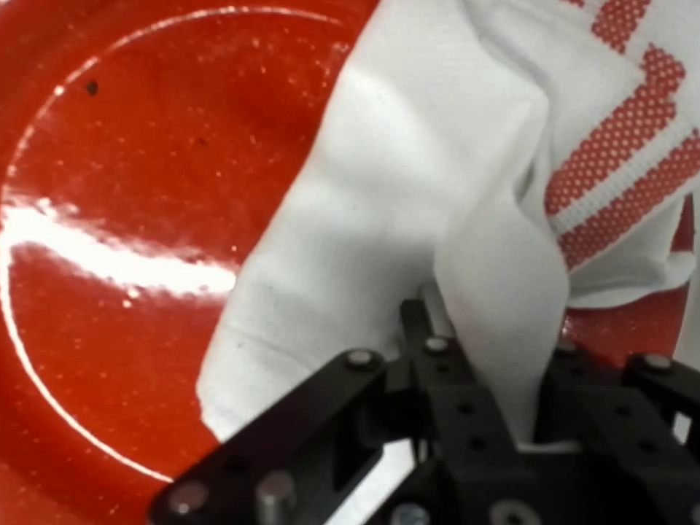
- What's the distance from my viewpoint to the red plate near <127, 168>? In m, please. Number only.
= 0.167
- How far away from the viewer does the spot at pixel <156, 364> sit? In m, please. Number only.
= 0.187
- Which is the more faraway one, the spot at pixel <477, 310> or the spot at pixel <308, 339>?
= spot at pixel <308, 339>
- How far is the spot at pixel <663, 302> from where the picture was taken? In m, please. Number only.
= 0.168
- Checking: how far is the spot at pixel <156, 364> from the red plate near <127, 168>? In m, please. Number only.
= 0.067
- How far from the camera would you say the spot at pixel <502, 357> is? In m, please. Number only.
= 0.127
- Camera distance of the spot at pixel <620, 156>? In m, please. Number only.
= 0.137
